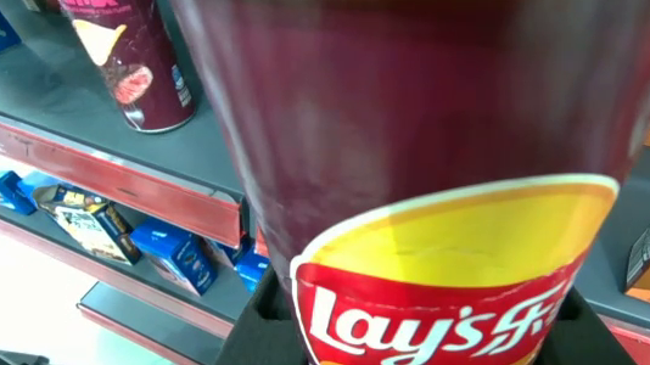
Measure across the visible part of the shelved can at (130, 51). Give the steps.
Real span ≈ 6.0 cm
Edge pixels: (100, 69), (166, 31)
Span in pixels = sqrt((166 - 100)^2 + (69 - 31)^2) = 76 px
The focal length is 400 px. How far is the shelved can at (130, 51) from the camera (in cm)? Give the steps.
Distance from the camera = focal length * real span / span in pixels = 400 * 6.0 / 76 = 31.6 cm
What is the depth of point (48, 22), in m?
0.520
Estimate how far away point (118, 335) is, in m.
1.168
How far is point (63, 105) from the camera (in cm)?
40.7
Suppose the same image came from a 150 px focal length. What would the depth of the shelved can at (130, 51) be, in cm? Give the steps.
Distance from the camera = focal length * real span / span in pixels = 150 * 6.0 / 76 = 11.8 cm
